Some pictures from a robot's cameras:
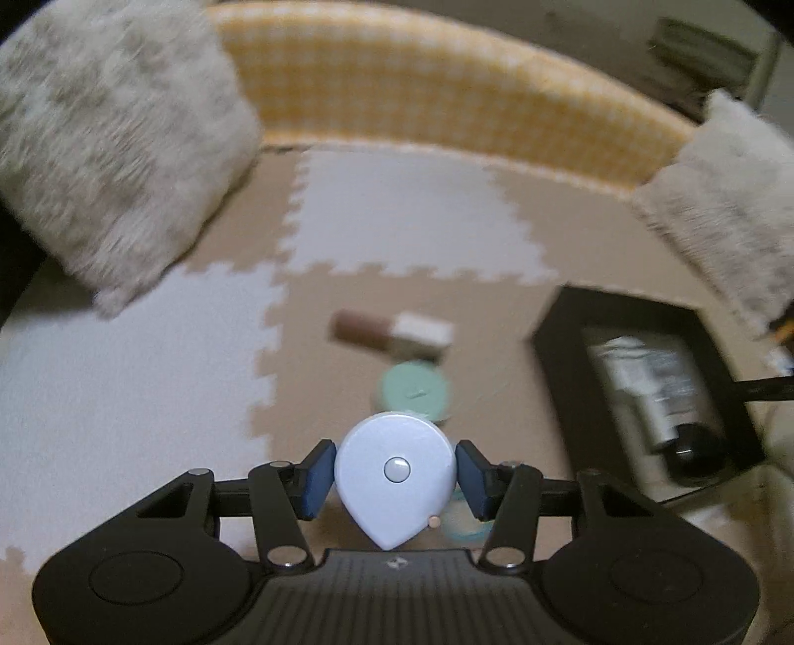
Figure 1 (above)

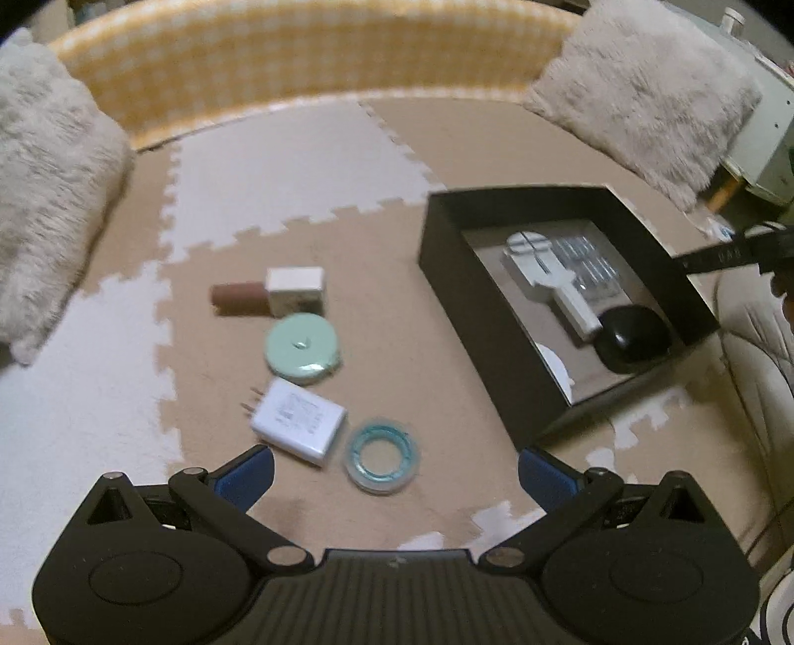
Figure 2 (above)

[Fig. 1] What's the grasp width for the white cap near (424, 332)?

around 4.2 cm

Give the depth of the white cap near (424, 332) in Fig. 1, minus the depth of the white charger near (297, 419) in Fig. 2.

5.9 cm

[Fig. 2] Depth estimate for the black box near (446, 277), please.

around 25.8 cm

